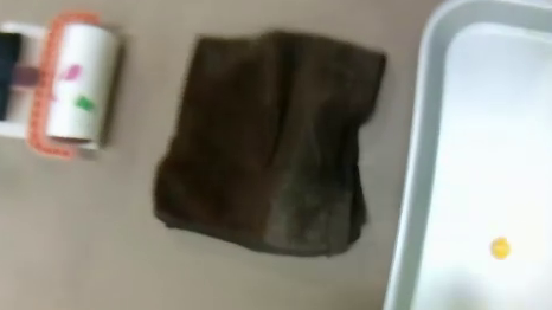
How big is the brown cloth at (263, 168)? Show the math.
Actual size ≈ 16.5 cm
Endpoints: (253, 250), (281, 31)
Size in pixels = √((281 - 253)² + (250 - 31)²) = 221 px
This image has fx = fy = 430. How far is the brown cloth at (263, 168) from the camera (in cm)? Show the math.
Distance from the camera = focal length × actual size / size in pixels = 430 × 16.5 / 221 = 32.1 cm
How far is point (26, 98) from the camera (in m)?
0.348
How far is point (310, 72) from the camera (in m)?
0.293
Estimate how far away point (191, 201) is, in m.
0.334
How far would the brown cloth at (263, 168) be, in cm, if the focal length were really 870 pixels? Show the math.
Distance from the camera = focal length × actual size / size in pixels = 870 × 16.5 / 221 = 65.0 cm
